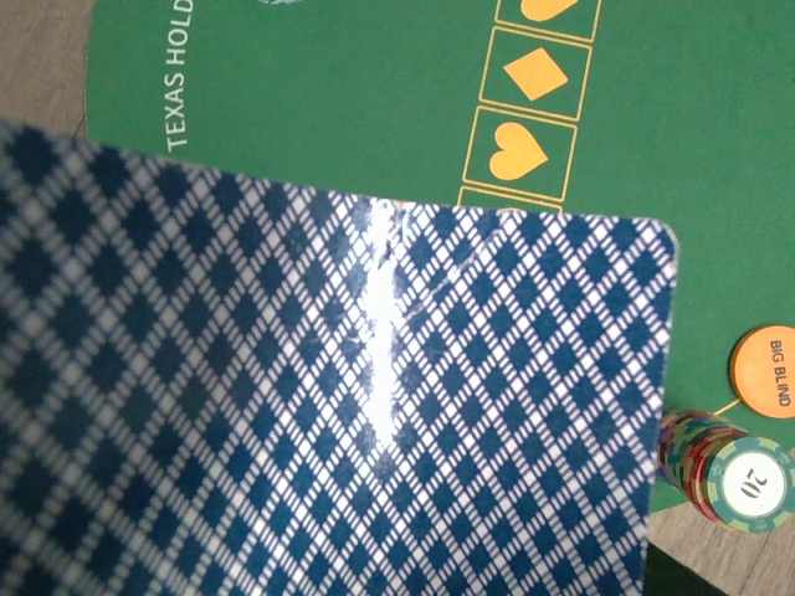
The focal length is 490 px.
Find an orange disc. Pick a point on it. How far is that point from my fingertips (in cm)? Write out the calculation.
Where the fingertips would meet: pixel (405, 479), depth ≈ 9.5 cm
Orange disc: pixel (763, 356), depth ≈ 25.4 cm
Forward = object depth − fingertip depth = 25.4 − 9.5 = 15.9 cm
Right of the fingertips ≈ 19.0 cm
Down from the fingertips ≈ -0.6 cm
Straight-line distance = √(forward² + right² + down²) = √(15.9² + 19.0² + (-0.6)²) = 24.8 cm
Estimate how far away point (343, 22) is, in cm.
26.3
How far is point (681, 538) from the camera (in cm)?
25.6
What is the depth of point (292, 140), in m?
0.261
